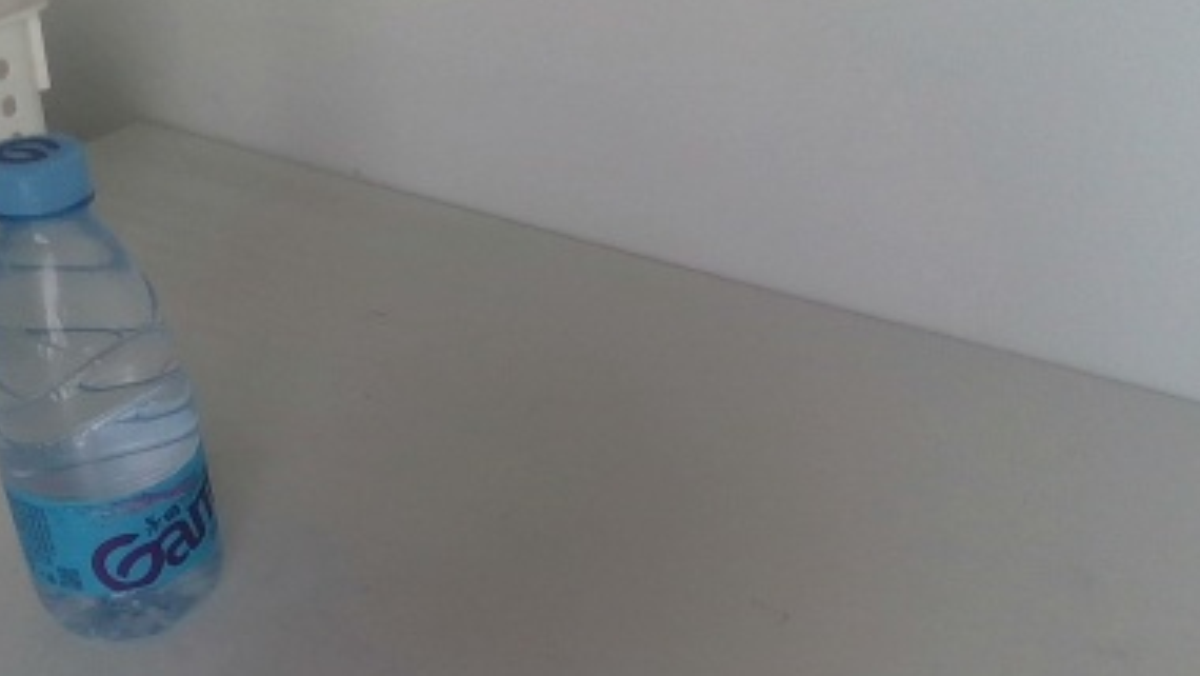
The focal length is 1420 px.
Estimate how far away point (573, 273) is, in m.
0.717
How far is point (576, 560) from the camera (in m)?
0.514
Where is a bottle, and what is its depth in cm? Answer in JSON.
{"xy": [93, 418], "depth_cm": 43.4}
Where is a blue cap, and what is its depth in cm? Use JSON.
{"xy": [36, 181], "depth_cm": 39.6}
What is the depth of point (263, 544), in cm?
53.1
